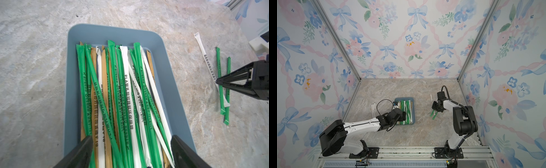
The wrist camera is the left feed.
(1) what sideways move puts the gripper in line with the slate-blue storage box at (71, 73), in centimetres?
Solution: left by 9.7 cm
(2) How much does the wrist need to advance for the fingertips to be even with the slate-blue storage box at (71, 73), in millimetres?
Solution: 78 mm
